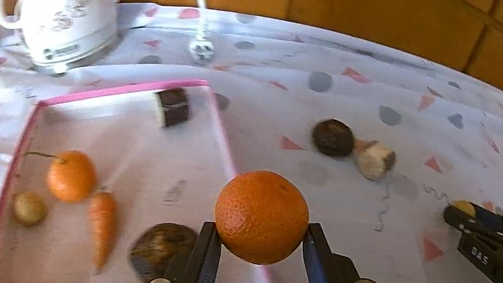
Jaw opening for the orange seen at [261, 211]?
Approximately 3.6 centimetres.
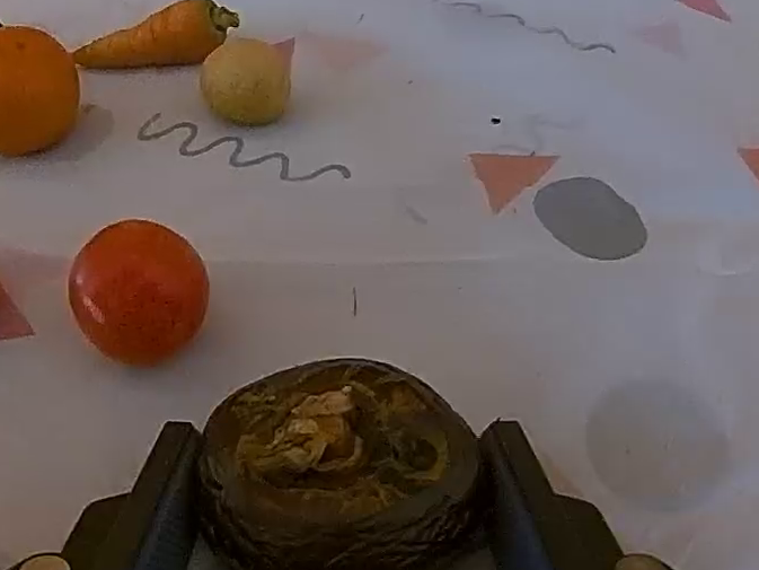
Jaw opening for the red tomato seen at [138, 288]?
Approximately 2.9 centimetres.
